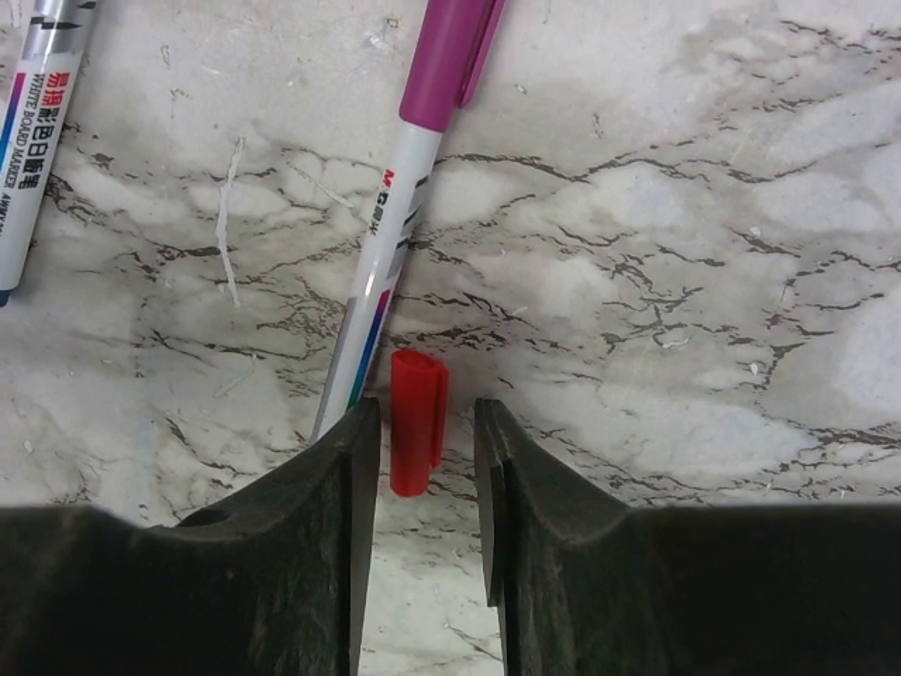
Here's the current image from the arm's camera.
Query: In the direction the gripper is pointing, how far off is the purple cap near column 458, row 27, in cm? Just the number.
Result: 3.5
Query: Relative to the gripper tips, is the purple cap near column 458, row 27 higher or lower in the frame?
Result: higher
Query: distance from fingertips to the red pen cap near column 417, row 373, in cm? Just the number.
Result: 1.4
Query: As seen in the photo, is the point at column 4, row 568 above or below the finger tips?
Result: below
